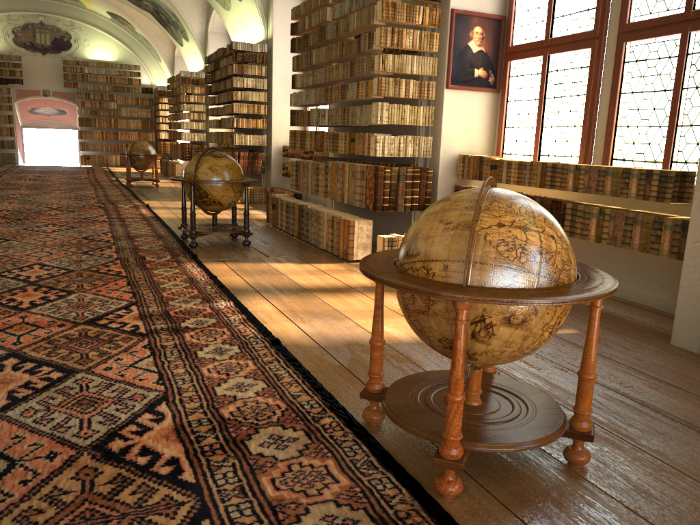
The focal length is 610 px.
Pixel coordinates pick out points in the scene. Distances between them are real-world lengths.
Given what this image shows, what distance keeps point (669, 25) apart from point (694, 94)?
762mm

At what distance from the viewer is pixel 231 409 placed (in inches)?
140

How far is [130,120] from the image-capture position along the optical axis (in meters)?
29.4

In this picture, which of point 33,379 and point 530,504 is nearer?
point 530,504

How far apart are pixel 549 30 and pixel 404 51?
2.02 meters

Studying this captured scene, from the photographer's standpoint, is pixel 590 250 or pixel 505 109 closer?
pixel 590 250

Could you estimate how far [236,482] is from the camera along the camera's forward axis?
9.21 feet

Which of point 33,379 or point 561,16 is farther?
point 561,16

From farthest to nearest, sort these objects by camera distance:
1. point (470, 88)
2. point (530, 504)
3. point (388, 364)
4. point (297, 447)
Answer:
point (470, 88) > point (388, 364) > point (297, 447) > point (530, 504)

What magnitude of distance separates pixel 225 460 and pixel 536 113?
640cm

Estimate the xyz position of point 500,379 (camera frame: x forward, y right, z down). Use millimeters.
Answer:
(3598, 895, 624)

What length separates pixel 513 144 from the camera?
27.0ft

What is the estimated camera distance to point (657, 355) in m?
4.88

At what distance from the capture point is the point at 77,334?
4.79 m

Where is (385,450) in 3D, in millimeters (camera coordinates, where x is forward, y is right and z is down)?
(3150, 183, 916)

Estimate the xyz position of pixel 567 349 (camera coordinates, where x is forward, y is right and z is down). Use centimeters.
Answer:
(493, 177, 61)

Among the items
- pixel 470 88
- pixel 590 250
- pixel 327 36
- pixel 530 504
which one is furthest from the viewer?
pixel 327 36

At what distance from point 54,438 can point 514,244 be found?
2.51 metres

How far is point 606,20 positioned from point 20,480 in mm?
6939

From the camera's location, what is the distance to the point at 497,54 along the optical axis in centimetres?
831

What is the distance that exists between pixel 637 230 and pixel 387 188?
3.26m

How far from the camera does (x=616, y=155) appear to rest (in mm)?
6677

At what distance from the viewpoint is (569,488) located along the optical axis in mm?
2909
